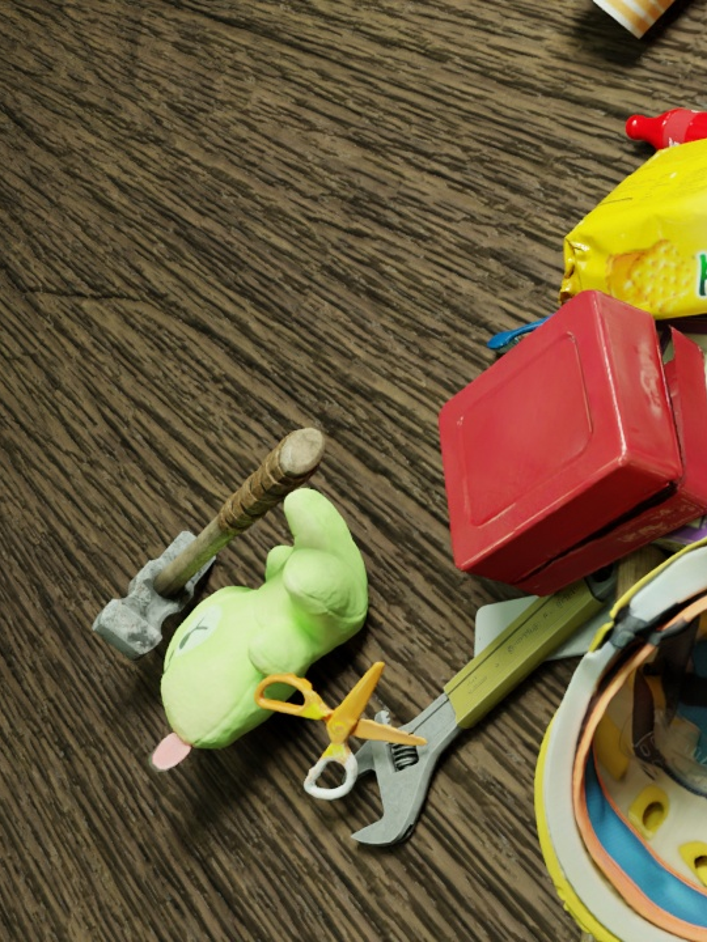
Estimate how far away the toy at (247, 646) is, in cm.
88.3
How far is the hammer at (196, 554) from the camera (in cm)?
88.3
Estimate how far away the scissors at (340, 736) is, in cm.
80.4
